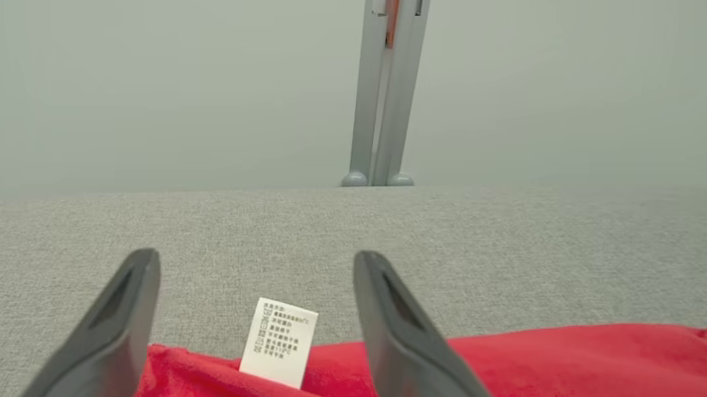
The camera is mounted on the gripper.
Input: Is the surface at column 674, row 379 at a shallower depth than the surface at column 274, row 51?
Options: Yes | No
Output: Yes
Input: Depth of the surface at column 223, row 48 from the viewer?
Options: 25.2in | 42.8in
Output: 25.2in
Input: Note to self: check how much farther the surface at column 373, row 67 is from the camera than the surface at column 185, row 209.
Options: 12.4in | 8.4in
Output: 12.4in
Input: Of the surface at column 121, row 242 and the surface at column 258, row 158, which is a longer way from the camera?
Options: the surface at column 258, row 158 | the surface at column 121, row 242
Output: the surface at column 258, row 158
Input: Judging from the image, how far is the surface at column 185, row 209 from the surface at column 223, row 48?
Options: 2.7in | 4.6in | 13.2in | 7.8in
Output: 13.2in
Input: Now find how far the surface at column 674, row 379 is from the surface at column 258, row 158.
Options: 12.8in | 7.2in | 40.2in | 22.7in
Output: 22.7in
Input: Straight-line distance, the surface at column 121, row 242 to the surface at column 274, row 51?
Options: 7.6in | 71.9in | 16.0in | 34.0in
Output: 16.0in
